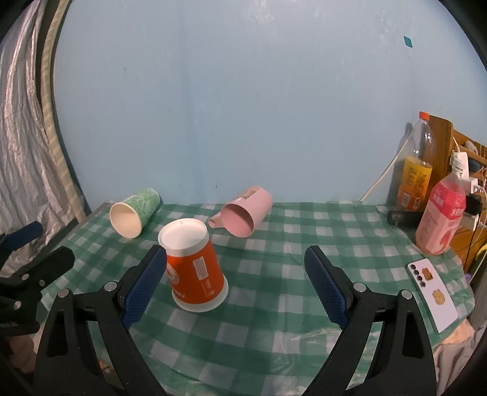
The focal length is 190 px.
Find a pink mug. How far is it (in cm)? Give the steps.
Location: (240, 223)
Edge pixels: (226, 229), (267, 192)
Size in pixels = sqrt((267 - 226)^2 + (229 - 192)^2) = 55 px
True size ≈ 11.0 cm
Depth = focal length * true size / size in pixels = 190 * 11.0 / 55 = 38.0 cm
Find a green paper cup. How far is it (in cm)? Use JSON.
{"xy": [129, 215], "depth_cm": 37.7}
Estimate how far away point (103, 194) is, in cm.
52.4
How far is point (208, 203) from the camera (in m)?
0.476
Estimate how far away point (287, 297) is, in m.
0.226
